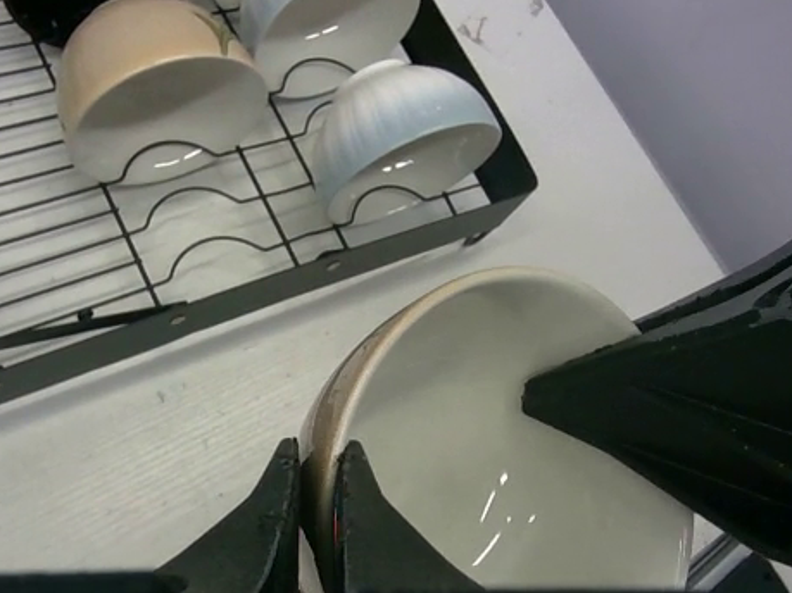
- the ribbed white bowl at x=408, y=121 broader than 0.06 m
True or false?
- true
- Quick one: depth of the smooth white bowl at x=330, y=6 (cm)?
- around 39.9 cm
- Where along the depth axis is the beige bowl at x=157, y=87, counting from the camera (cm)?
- around 34.9 cm
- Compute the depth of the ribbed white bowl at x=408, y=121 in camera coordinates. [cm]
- around 36.4 cm
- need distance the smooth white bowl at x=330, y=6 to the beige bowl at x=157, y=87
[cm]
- around 12.4 cm
